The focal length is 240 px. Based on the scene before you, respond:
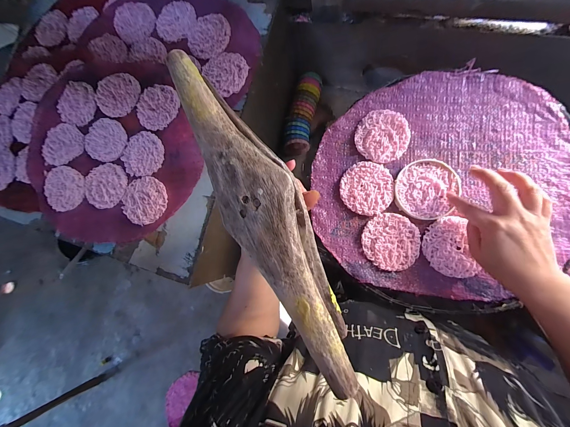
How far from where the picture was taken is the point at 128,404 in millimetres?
1314

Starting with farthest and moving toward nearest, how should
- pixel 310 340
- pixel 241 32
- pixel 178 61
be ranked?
pixel 241 32 > pixel 178 61 > pixel 310 340

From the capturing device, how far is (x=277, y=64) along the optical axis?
0.481 m

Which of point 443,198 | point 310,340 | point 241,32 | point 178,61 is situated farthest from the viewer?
point 241,32

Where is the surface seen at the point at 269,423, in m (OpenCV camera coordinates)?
(-0.012, 0.163, 0.189)

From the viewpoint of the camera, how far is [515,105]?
0.345 m

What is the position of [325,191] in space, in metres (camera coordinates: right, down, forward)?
(0.064, -0.035, 0.386)

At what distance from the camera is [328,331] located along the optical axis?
0.185 m

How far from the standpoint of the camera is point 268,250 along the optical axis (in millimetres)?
192

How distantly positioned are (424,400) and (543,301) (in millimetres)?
165

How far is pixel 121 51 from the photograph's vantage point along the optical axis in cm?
45.8

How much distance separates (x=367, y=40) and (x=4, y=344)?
241.5 cm

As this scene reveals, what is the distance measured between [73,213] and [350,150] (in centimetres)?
50.0

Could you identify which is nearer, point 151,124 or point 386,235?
point 386,235

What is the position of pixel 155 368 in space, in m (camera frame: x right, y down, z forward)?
(-0.714, 0.859, 1.344)

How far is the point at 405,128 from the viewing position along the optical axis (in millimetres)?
369

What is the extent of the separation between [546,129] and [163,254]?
58.8cm

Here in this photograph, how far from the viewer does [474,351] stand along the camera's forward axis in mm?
269

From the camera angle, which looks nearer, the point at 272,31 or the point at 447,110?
the point at 447,110

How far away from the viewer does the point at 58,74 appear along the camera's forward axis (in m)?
0.466

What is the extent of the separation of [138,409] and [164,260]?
57.08 inches

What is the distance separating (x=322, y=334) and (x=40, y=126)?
0.612 metres

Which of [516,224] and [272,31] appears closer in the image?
[516,224]
